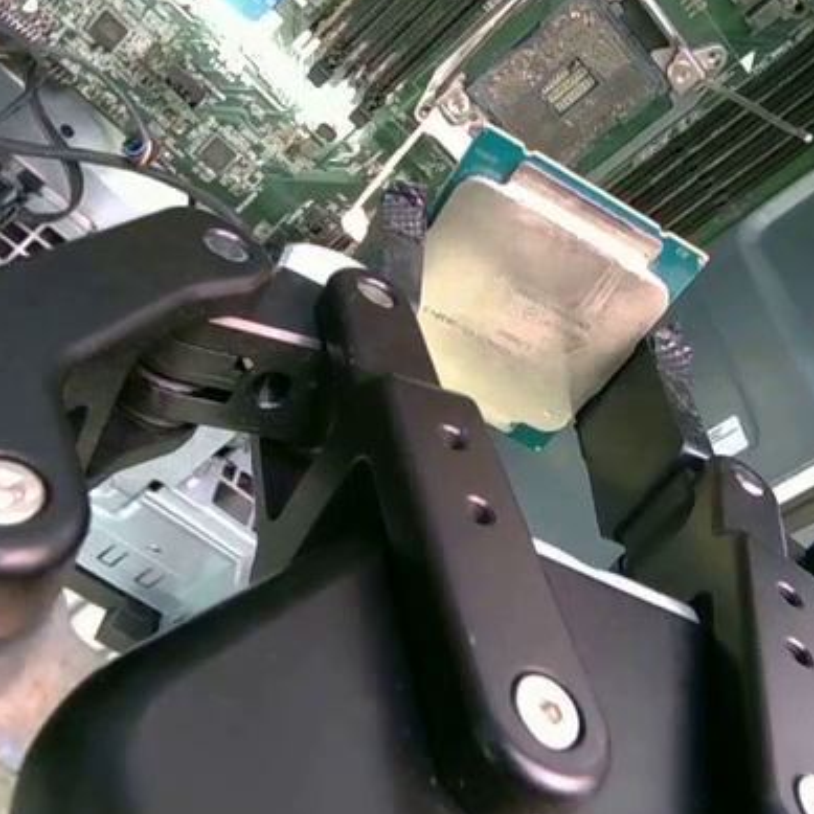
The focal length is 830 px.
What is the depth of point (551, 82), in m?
0.31
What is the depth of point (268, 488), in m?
0.11
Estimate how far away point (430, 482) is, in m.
0.08
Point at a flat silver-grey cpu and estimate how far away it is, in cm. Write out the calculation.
Pixel: (534, 300)
Opposite edges: (425, 232), (628, 357)
Apparent size = sqrt((628 - 425)^2 + (357 - 232)^2) = 238 px
Real size: about 4.3 cm
Distance from the camera = focal length * real size / apparent size = 830 * 4.3 / 238 = 15.0 cm
